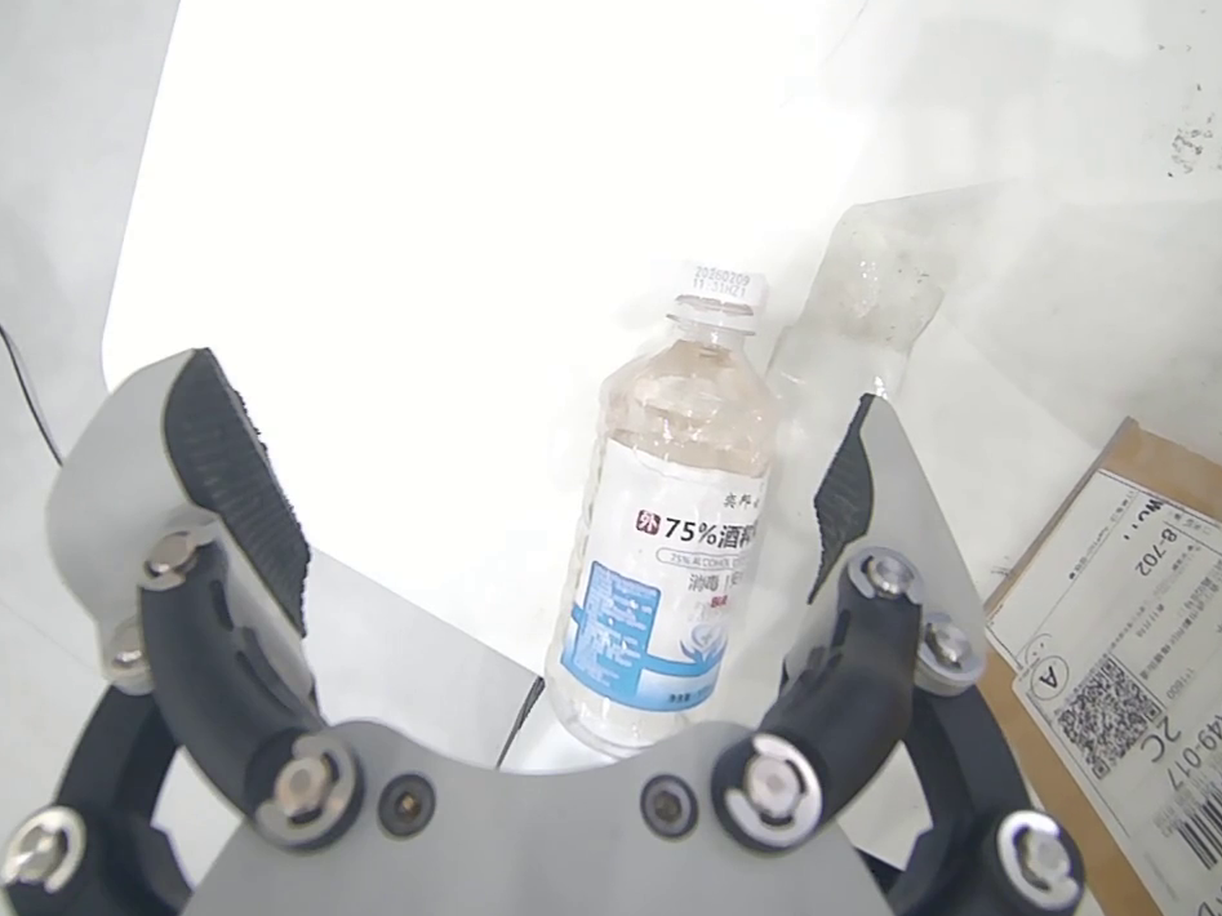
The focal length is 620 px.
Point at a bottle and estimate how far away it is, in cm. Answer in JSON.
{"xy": [685, 448], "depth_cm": 19.9}
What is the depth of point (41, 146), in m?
1.039
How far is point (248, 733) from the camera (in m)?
0.066
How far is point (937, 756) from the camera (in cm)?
7.9
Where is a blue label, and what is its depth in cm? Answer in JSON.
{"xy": [604, 647], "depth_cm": 21.4}
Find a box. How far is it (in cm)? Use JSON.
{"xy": [1190, 675], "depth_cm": 14.6}
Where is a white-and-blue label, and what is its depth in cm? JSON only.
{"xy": [667, 547], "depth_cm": 20.3}
